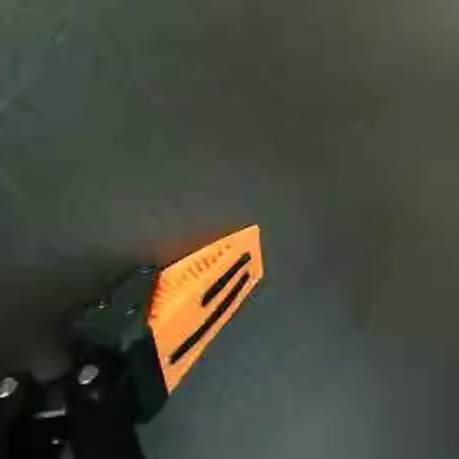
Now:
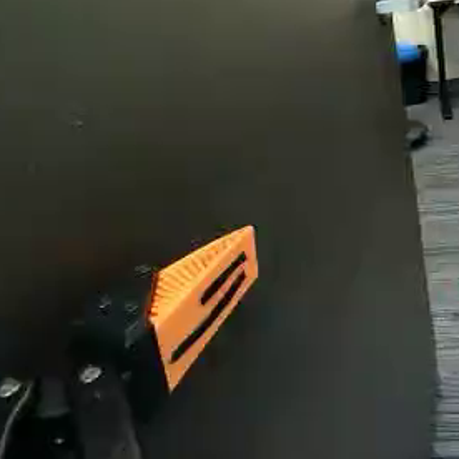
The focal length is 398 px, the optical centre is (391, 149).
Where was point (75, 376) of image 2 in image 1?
on the gripper
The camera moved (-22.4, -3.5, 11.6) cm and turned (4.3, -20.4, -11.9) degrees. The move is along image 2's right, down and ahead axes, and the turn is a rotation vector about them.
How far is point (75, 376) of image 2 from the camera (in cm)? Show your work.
Match in image 1: it moves with the camera, so can't triangulate
Estimated depth ≈ 10.3 cm
